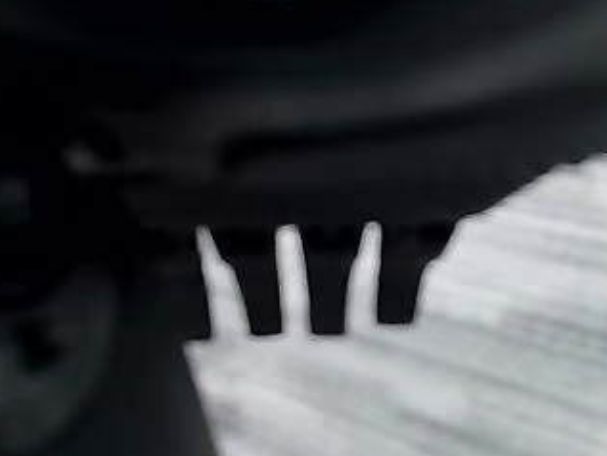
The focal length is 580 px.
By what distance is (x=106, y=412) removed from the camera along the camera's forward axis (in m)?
0.068

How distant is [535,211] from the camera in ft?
1.953

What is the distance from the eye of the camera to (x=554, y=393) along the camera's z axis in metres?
0.521

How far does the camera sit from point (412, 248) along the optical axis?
4.46 inches

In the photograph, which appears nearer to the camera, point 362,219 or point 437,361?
point 362,219

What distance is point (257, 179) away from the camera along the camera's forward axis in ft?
0.217

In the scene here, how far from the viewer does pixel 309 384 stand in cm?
62.0

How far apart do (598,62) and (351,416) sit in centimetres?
57.8

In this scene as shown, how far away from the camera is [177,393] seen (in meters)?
0.077

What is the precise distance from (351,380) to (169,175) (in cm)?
56.8

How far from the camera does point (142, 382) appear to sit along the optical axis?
72mm

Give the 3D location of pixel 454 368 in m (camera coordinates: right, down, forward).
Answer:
(0.153, 0.142, 0.564)

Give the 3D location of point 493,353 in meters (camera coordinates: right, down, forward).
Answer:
(0.188, 0.124, 0.556)

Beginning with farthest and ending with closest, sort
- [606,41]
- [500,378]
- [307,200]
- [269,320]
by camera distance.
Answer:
1. [500,378]
2. [269,320]
3. [307,200]
4. [606,41]

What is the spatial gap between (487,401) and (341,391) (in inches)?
6.00

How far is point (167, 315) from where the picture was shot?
78 mm

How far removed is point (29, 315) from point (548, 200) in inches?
23.61

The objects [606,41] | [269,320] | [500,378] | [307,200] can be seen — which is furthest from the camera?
[500,378]

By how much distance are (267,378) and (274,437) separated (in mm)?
68

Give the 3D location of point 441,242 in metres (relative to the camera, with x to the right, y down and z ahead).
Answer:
(0.026, 0.003, 0.110)

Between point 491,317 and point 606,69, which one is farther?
point 491,317

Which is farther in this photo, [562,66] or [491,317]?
[491,317]

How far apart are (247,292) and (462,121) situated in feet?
0.254
